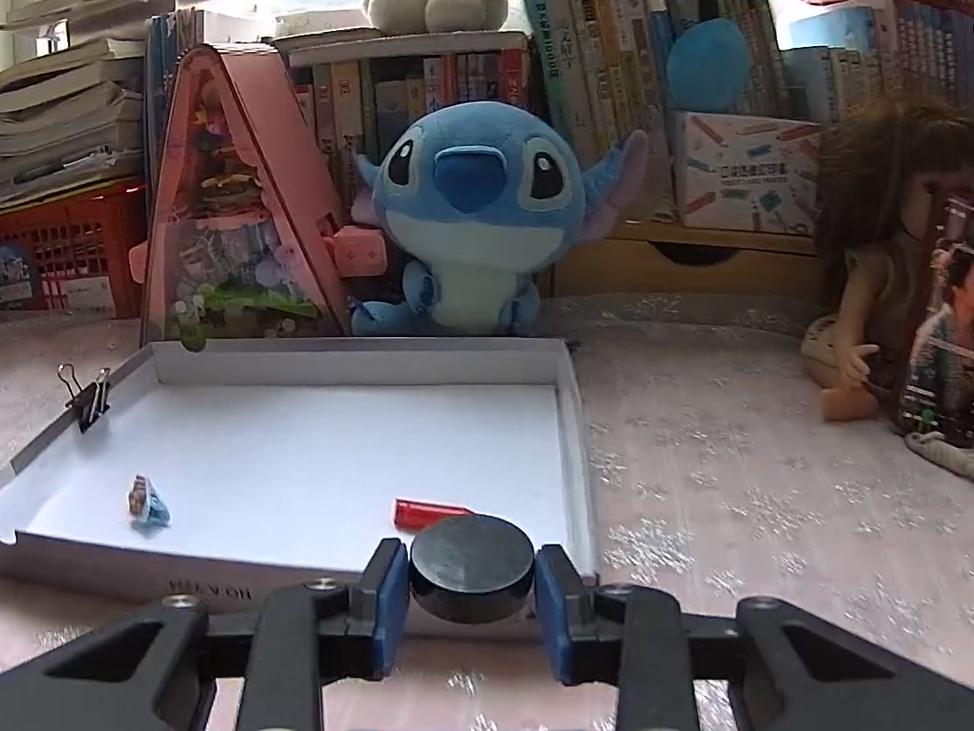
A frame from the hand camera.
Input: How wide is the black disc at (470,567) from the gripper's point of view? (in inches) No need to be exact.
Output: 1
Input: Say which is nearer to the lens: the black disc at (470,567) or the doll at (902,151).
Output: black disc
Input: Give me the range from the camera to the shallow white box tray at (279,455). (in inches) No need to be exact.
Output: 15
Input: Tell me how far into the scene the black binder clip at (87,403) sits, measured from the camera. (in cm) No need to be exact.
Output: 37
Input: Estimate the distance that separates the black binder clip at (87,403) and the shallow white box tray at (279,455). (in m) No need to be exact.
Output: 0.13
